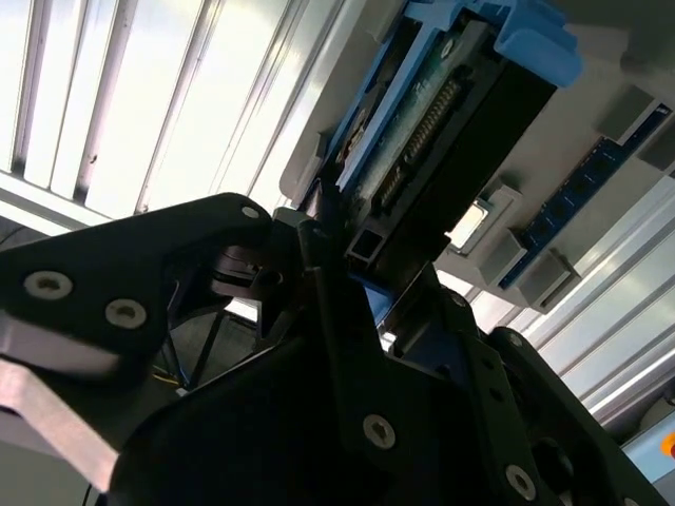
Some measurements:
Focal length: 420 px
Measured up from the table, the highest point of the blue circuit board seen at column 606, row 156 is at 3cm.
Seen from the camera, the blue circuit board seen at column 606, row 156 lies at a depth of 24cm.
